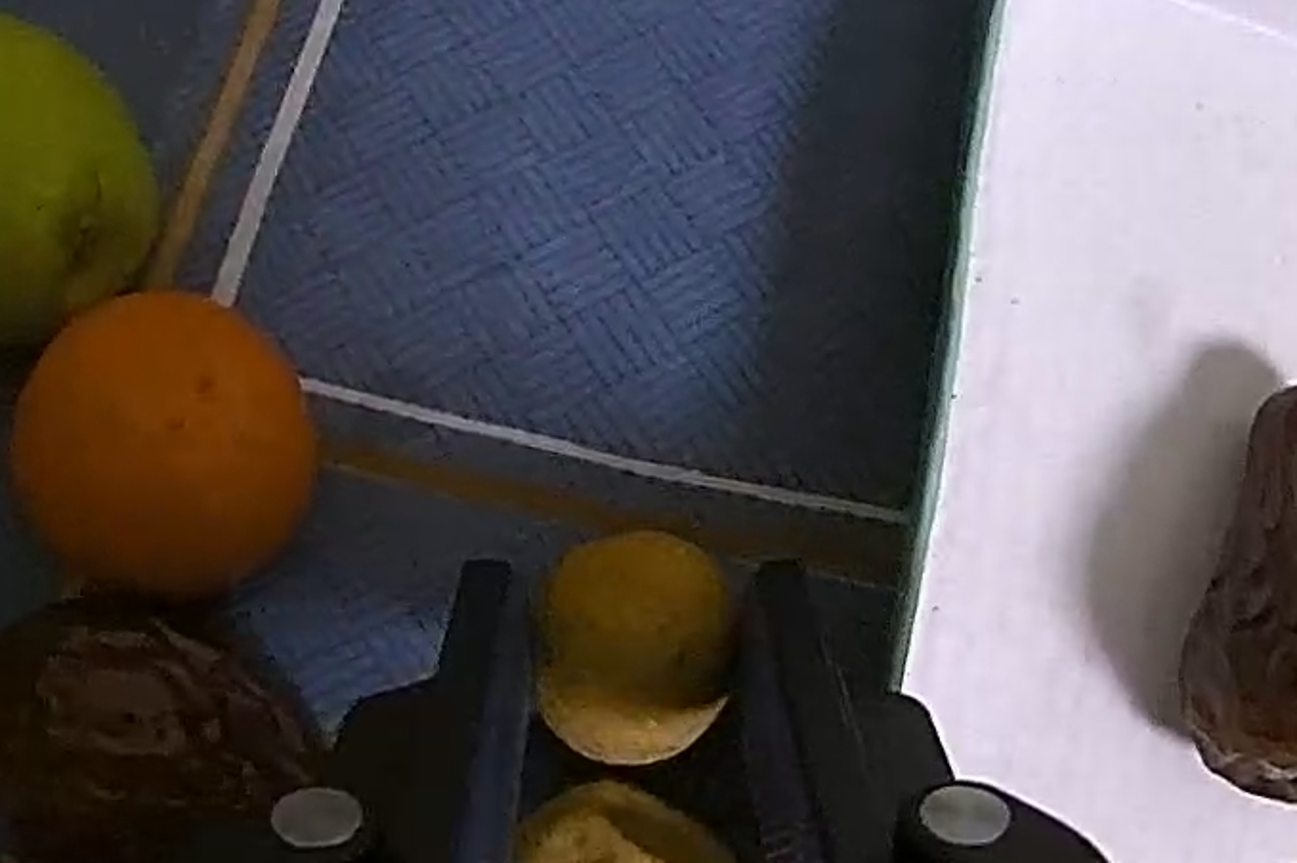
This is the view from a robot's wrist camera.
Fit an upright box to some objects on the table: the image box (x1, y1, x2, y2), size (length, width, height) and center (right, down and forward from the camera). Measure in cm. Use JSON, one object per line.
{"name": "orange fruit", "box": [10, 290, 319, 601], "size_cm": [3.3, 3.2, 2.7], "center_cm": [-5.4, 0.4, 12.9]}

